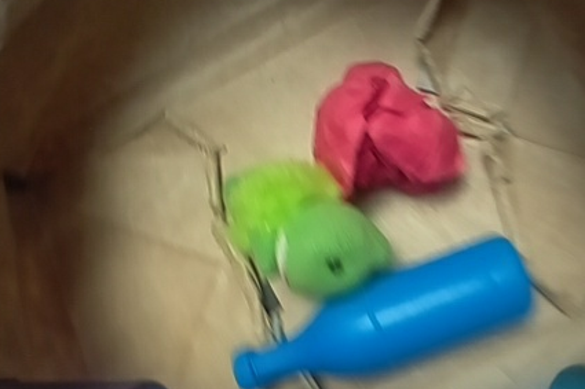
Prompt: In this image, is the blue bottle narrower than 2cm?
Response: no

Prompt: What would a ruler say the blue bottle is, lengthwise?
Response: 11.0cm

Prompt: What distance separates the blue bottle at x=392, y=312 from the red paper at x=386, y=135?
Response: 5.9cm

